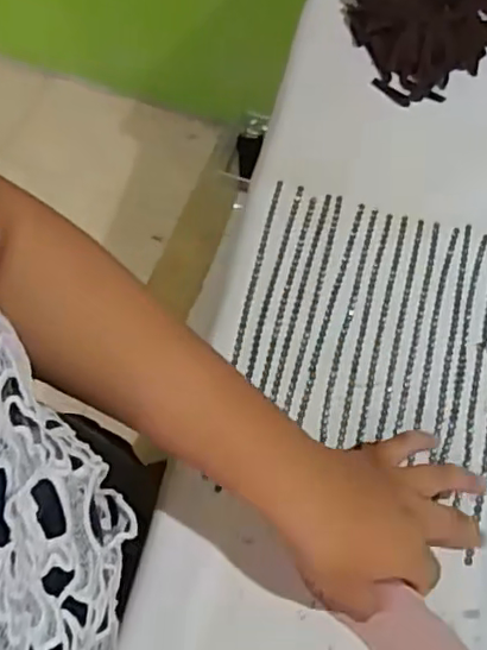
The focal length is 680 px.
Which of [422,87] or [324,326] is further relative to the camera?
[422,87]

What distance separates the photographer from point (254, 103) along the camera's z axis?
1426 millimetres

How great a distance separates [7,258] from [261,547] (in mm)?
244

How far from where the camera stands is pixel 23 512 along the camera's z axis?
0.778 feet

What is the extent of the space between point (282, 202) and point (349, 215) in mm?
55

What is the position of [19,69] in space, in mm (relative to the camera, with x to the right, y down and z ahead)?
(-490, -563, 1497)

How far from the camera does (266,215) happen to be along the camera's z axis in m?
0.535

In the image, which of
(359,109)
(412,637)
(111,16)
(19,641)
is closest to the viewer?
(19,641)

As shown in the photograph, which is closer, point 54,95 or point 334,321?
point 334,321

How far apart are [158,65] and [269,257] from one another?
3.569 feet

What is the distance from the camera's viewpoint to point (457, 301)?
51.0 centimetres

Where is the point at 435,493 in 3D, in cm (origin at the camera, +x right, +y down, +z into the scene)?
(11.5, 10.0, 40.7)

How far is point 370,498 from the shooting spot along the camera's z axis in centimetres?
38.4

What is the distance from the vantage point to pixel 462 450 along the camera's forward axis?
0.468 metres

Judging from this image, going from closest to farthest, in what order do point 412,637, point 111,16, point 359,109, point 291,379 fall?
1. point 412,637
2. point 291,379
3. point 359,109
4. point 111,16

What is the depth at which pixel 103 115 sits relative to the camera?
4.902 feet

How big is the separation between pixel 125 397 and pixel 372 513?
150mm

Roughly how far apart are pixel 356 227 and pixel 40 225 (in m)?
0.262

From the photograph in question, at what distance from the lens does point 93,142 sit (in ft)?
4.907

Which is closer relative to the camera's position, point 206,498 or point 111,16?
point 206,498

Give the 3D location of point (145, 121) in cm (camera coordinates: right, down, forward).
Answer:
(-21.3, -44.7, 148.1)

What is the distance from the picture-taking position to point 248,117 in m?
1.448

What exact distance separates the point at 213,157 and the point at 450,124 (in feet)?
3.142
